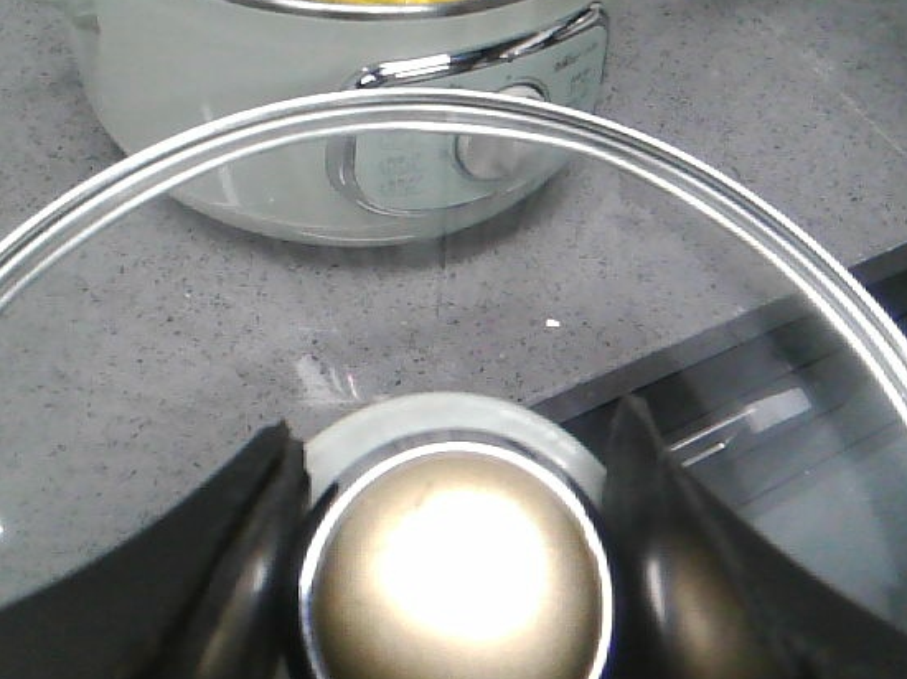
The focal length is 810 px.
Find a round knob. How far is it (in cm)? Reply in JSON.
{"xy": [457, 589], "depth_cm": 9.9}
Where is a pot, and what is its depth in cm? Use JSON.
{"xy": [178, 48], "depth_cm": 28.0}
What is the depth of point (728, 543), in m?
0.09
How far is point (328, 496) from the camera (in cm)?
10.4
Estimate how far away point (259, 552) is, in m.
0.09
